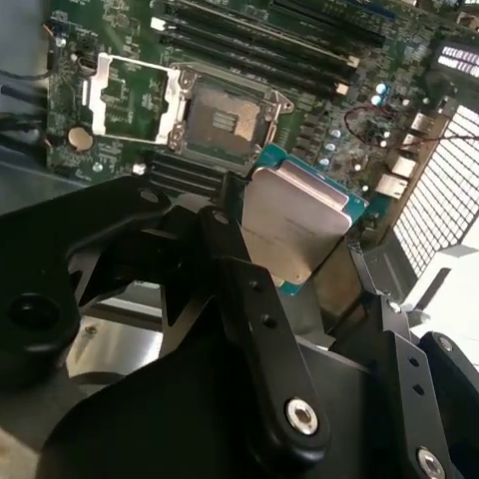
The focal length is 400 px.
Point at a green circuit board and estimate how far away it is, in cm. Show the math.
Position in the image: (319, 55)
Endpoints: (49, 97), (441, 97)
Size in the image = 441 − 49 = 392 px
Physical size ≈ 31.8 cm
Distance from the camera = focal length × physical size / size in the image = 400 × 31.8 / 392 = 32.4 cm
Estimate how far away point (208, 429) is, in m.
0.063
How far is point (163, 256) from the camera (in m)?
0.103
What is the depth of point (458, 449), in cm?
9.3
